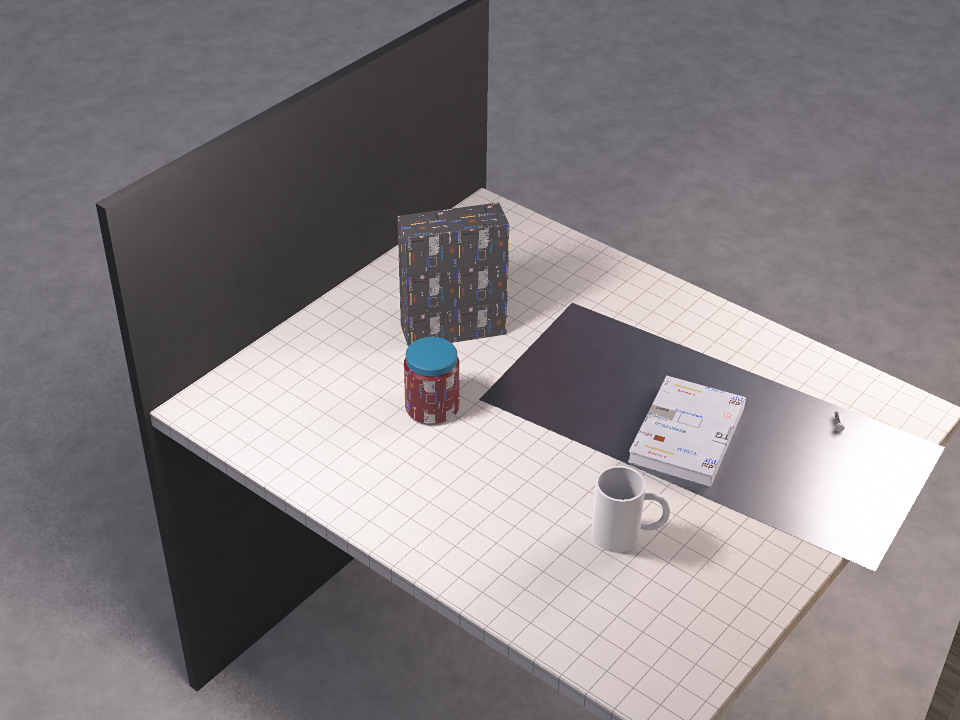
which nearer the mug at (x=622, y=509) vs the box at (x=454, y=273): the mug
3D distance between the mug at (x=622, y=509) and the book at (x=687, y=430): 0.26 m
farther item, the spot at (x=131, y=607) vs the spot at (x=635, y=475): the spot at (x=131, y=607)
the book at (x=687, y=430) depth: 2.11 m
